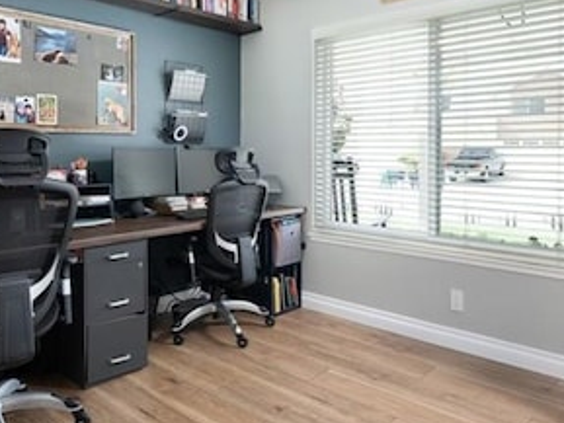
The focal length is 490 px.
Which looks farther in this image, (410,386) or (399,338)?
(399,338)

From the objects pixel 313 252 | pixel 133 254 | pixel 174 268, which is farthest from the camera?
pixel 313 252

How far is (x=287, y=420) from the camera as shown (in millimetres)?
2276

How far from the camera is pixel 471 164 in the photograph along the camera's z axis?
2.96 metres

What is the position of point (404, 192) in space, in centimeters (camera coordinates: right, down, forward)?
(80, -16, 328)

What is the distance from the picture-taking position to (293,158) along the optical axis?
3.77m

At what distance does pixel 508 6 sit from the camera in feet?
8.73

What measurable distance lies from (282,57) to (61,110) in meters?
1.68

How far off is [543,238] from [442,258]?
0.56m

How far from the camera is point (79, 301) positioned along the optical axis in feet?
8.05

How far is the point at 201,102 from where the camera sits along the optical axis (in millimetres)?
3786

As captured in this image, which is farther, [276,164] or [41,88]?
[276,164]

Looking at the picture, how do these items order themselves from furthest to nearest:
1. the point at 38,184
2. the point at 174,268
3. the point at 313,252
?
the point at 313,252 > the point at 174,268 > the point at 38,184

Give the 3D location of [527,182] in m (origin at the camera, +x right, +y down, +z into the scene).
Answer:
(1.34, -0.18, 2.75)

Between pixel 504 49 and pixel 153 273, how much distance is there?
8.00 feet

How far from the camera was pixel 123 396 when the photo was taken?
7.99ft

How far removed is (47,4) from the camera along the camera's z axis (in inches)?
110

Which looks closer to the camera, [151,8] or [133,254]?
[133,254]

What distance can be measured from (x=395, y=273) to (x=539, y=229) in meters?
0.90

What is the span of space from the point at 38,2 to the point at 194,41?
3.93 feet

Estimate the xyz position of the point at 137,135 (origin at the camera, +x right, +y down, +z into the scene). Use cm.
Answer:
(-103, -56, 342)

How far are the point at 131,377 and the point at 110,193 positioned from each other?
3.47 ft

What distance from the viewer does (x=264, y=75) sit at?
12.8 ft
